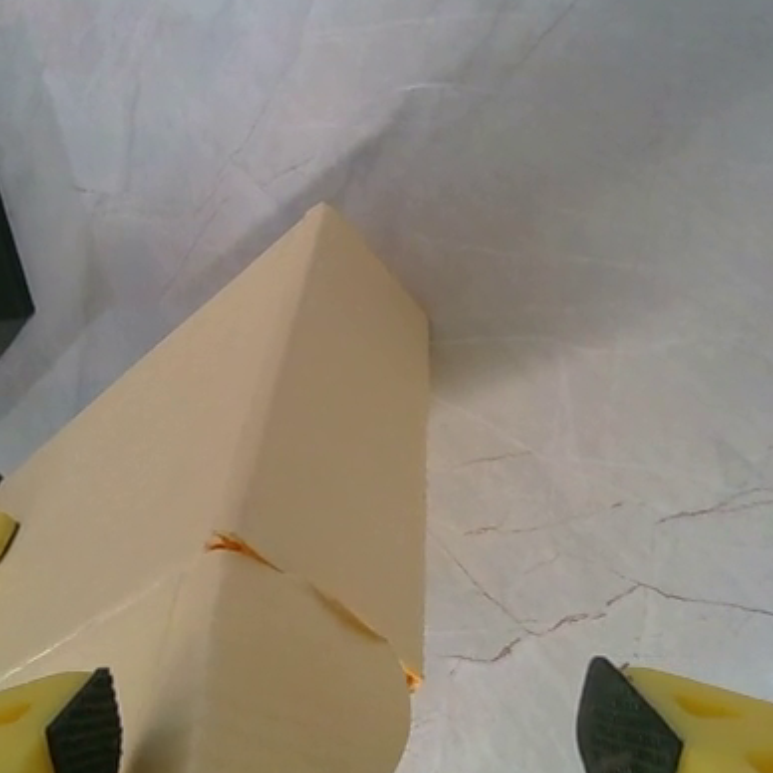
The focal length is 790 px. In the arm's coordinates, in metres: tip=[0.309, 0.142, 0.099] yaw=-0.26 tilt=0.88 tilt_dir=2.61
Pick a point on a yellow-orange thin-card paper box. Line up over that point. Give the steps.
Yellow-orange thin-card paper box: at (287, 433)
Going straight down, the gripper lands at: (350, 710)
Offset right in the picture ≈ -0.035 m
Offset up in the picture ≈ 0.024 m
Picture right, in the arm's axes = (cos(yaw), sin(yaw)) = (cos(-0.26), sin(-0.26)) = (0.966, -0.257)
Picture up, in the arm's axes = (-sin(yaw), cos(yaw)) = (0.257, 0.966)
Move = offset right × picture right + offset up × picture up = -0.035 × (0.966, -0.257) + 0.024 × (0.257, 0.966) = (-0.028, 0.032) m
Goal = tip + move = (0.309, 0.142) + (-0.028, 0.032) = (0.281, 0.174) m
Distance to move = √((-0.028)² + 0.032²) = 0.043 m
Lined up before moving (within 0.02 m)? 0.043 ≥ 0.02, so no
